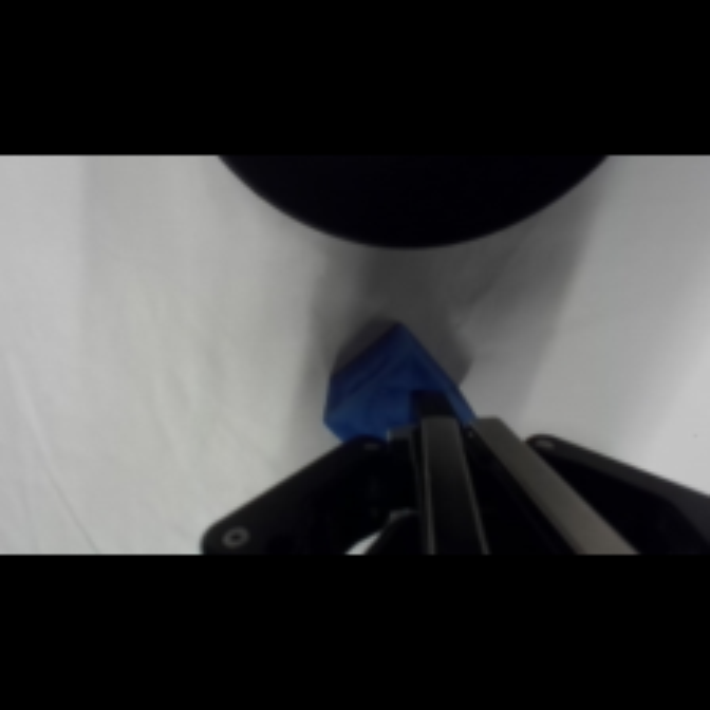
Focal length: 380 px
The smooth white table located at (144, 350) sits 22 centimetres from the camera.
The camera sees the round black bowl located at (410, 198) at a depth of 16 centimetres.
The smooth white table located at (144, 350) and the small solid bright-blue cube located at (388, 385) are 14 centimetres apart.
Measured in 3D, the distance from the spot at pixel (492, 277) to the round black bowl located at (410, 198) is 7 centimetres.
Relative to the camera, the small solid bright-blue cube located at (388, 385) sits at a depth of 17 centimetres.
